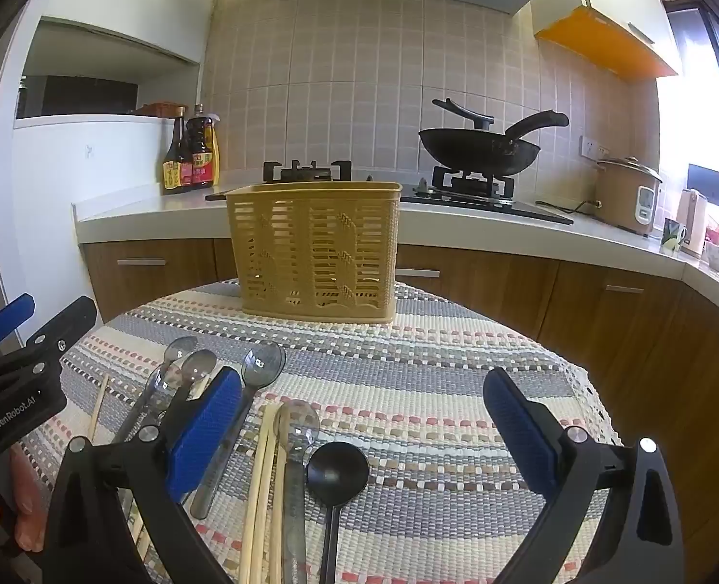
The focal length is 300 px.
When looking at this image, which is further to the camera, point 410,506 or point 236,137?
point 236,137

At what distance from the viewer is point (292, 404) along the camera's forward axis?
0.711ft

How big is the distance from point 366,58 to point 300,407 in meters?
1.03

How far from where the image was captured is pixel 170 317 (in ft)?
1.07

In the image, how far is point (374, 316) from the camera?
0.32 m

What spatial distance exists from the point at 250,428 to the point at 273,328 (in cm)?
13.7

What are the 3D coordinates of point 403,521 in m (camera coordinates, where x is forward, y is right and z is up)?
(0.133, 0.025, -0.133)

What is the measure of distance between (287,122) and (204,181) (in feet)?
1.11

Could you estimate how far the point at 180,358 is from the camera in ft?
0.85

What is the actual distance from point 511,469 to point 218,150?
1.16 m

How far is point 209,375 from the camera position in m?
0.24

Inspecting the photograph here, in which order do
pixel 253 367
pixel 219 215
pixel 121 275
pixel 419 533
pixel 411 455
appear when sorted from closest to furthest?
pixel 419 533
pixel 411 455
pixel 253 367
pixel 219 215
pixel 121 275

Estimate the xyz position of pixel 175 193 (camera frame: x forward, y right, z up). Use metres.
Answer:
(0.727, -0.548, 0.293)

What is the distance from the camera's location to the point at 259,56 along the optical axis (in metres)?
0.76

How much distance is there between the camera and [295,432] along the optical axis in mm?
193

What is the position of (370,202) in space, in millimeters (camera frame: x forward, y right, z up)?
(268, 10, 83)

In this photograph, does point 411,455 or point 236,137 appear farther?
point 236,137

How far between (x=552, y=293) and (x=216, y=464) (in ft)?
1.80

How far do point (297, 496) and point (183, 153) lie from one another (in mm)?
907

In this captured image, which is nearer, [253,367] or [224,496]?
[224,496]

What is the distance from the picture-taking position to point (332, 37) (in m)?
0.73

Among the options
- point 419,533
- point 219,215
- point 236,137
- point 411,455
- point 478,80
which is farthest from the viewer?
point 236,137

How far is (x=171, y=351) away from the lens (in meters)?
0.27
